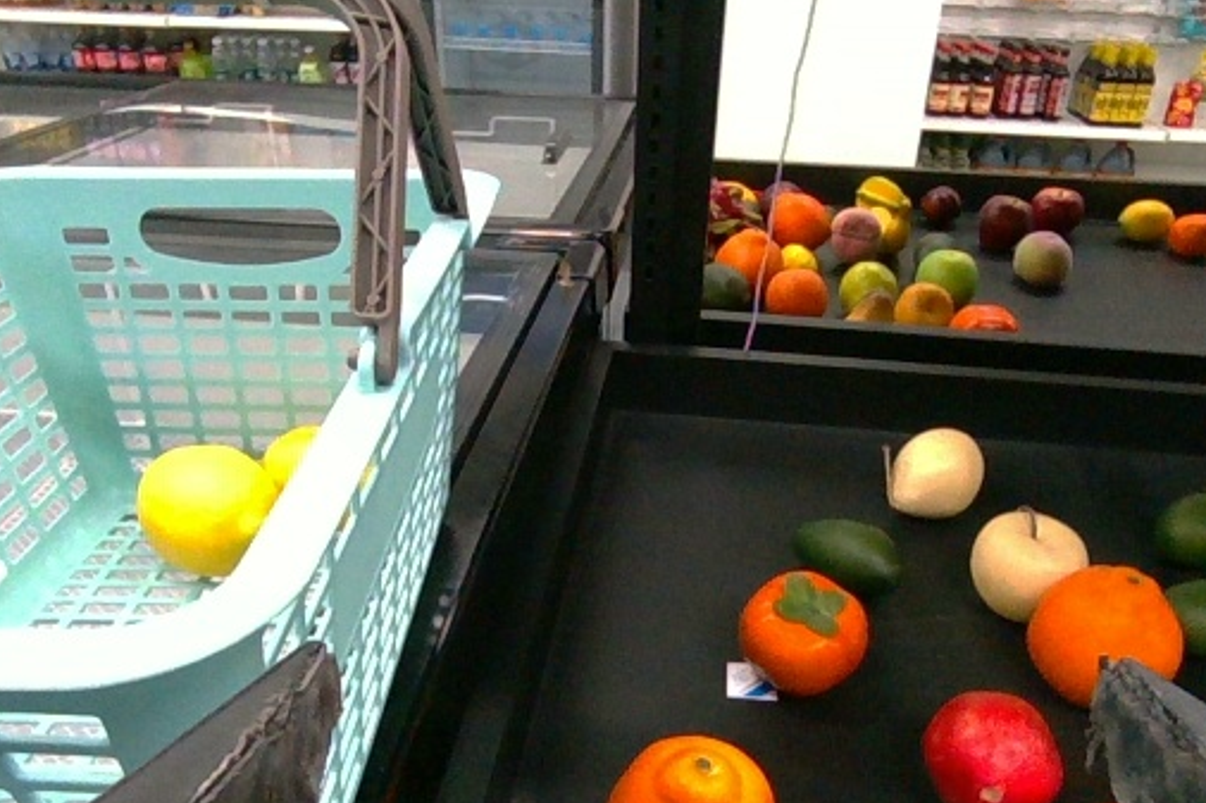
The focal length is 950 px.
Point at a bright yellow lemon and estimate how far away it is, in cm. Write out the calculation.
Location: (206, 508)
Edge pixels: (167, 560), (232, 446)
Span in pixels = √((232 − 167)² + (560 − 446)²) = 131 px
Real span ≈ 6.4 cm
Depth = focal length × real span ÷ span in pixels = 950 × 6.4 ÷ 131 = 46.4 cm
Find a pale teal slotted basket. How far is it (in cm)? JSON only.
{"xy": [13, 411], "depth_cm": 48.3}
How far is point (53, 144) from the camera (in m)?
1.357
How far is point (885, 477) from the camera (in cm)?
88.9
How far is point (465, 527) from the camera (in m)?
0.536
